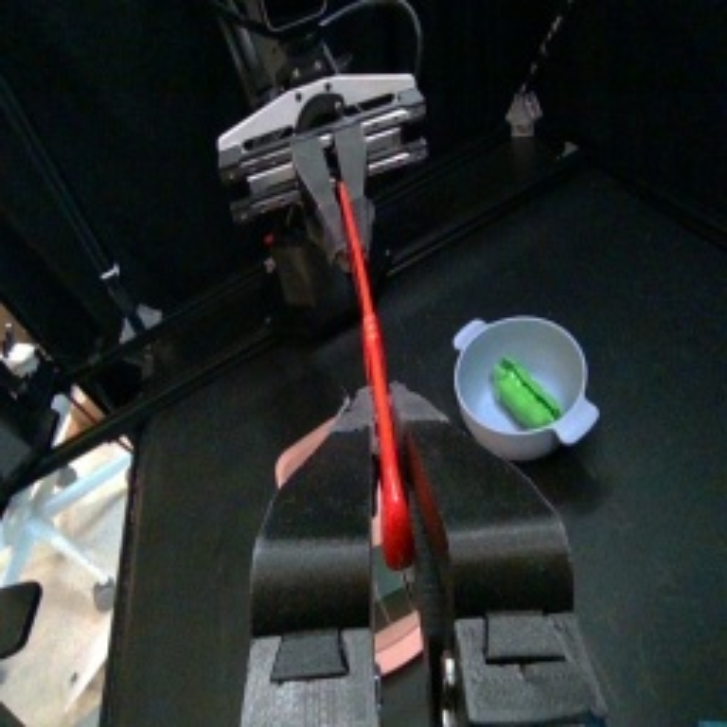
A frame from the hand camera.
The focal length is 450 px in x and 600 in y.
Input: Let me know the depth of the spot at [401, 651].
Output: Close to 13.1 in.
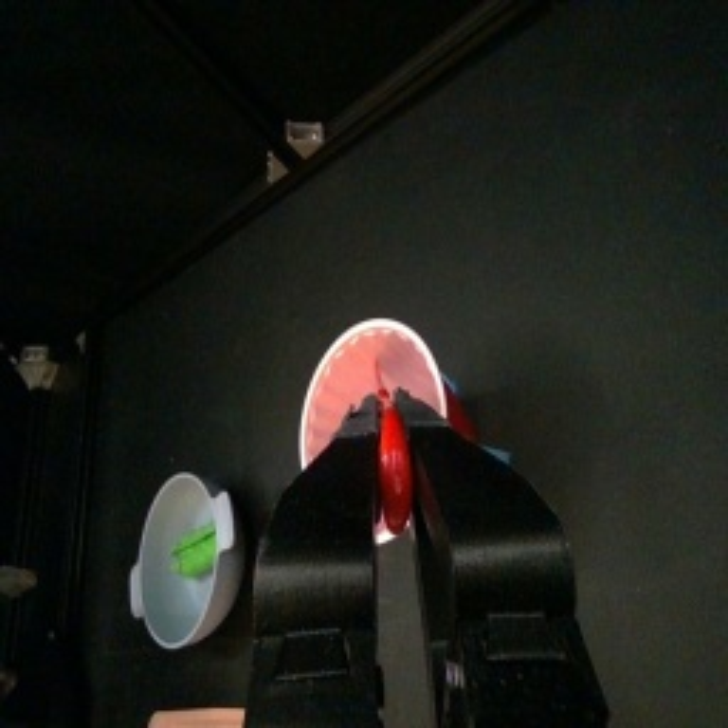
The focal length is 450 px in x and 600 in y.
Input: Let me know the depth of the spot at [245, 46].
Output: Close to 14.9 in.
